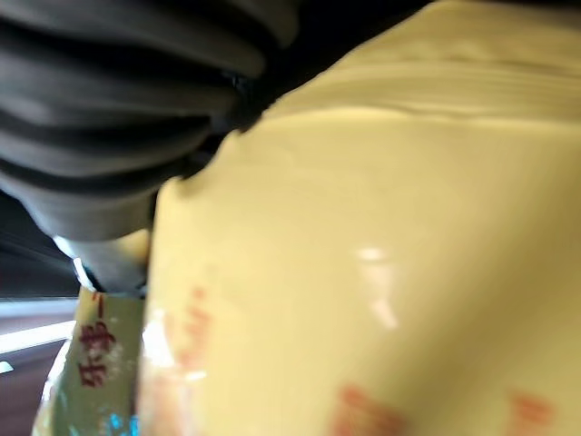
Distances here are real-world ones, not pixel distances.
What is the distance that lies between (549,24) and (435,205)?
67 millimetres

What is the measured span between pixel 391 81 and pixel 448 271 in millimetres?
60

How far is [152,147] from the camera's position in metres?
0.088

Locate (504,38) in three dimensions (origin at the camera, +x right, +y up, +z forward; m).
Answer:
(0.068, 0.058, 0.085)

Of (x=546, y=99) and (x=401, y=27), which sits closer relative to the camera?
(x=546, y=99)

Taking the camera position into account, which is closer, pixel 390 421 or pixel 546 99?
pixel 546 99

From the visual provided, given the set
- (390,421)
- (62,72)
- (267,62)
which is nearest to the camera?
(62,72)

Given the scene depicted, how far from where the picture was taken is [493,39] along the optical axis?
0.282ft

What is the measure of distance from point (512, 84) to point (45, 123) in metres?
0.123

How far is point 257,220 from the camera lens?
0.108m

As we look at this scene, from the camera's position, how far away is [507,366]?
0.082 m

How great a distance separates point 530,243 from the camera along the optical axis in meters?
0.069

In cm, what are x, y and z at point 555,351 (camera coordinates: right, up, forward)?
(6.6, -2.8, 6.7)

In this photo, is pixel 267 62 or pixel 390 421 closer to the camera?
pixel 267 62

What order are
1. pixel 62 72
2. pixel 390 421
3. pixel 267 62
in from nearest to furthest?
pixel 62 72 → pixel 267 62 → pixel 390 421

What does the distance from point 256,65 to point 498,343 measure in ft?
0.319

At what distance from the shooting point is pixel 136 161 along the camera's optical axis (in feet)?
0.287

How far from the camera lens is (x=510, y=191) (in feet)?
0.236

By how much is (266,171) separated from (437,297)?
0.214ft

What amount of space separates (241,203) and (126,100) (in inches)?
1.86

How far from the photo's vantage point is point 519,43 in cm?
8.3

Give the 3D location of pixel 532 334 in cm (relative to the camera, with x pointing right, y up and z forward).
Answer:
(6.1, -2.4, 6.8)

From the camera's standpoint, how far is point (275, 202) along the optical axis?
0.100 metres
